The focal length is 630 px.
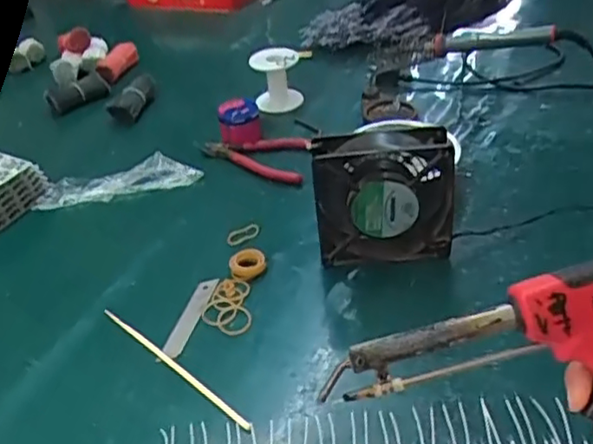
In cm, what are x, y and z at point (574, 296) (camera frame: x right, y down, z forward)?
(13.1, 3.5, 30.0)

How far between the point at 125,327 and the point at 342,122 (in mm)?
411

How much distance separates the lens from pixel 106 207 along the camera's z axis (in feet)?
2.33

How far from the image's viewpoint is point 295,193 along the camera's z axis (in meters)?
0.69

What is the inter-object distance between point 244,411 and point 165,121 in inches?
20.33

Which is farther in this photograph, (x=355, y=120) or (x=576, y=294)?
(x=355, y=120)

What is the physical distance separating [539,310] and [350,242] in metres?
0.29

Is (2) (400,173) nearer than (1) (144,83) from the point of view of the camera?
Yes

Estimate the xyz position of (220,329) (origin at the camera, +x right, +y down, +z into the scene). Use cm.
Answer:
(-6.5, 9.2, 54.5)

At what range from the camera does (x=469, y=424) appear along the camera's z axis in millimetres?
439

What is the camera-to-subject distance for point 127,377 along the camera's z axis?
51.3 cm

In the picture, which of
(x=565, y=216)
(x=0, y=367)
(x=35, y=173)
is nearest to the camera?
(x=0, y=367)

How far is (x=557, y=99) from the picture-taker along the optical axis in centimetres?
78.0

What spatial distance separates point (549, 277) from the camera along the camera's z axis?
1.000 feet

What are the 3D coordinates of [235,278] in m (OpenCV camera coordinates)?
(-0.056, 0.052, 0.585)

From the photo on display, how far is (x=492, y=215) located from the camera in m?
0.62

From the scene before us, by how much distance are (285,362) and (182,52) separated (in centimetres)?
85.7

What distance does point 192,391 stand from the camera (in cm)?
49.0

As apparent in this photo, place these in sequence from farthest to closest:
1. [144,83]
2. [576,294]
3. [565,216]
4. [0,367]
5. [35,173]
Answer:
[144,83], [35,173], [565,216], [0,367], [576,294]

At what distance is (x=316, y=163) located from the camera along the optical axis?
53.4 cm

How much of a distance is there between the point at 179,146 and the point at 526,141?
1.401 ft

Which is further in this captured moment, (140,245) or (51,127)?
(51,127)

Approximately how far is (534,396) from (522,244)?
17.8cm
